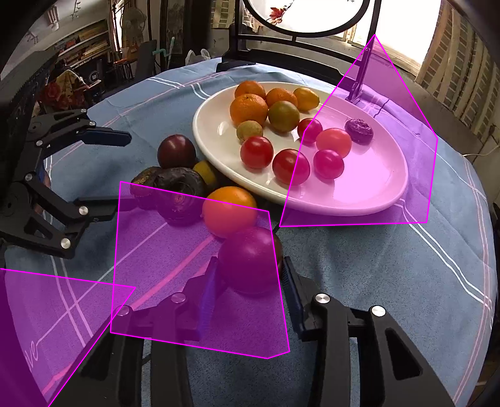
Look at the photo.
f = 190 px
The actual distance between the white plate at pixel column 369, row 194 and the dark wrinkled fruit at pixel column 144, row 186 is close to 207 mm.
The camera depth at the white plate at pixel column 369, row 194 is 163 mm.
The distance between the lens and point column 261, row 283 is 104 mm.
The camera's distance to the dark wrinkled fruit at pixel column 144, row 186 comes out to 144 mm.
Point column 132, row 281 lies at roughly 116 mm from the camera.
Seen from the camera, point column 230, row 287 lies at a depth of 123 mm.
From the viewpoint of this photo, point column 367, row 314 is 67 mm away.
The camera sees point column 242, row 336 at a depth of 104 mm.
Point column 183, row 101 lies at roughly 274 mm from the camera.
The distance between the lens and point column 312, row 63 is 323 mm.
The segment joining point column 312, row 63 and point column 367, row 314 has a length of 472 mm.
